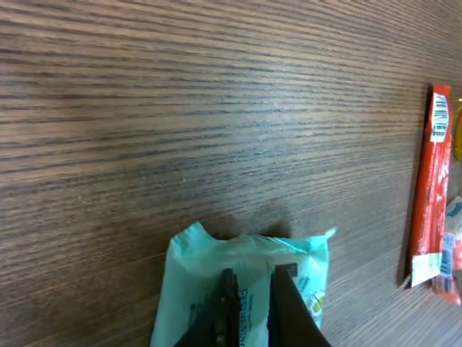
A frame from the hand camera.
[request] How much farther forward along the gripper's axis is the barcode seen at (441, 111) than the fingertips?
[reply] 0.139 m.
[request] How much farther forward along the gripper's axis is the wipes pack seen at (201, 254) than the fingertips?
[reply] 0.009 m.
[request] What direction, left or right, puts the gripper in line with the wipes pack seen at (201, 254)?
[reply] Left.
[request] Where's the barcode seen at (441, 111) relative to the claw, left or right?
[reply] Right.
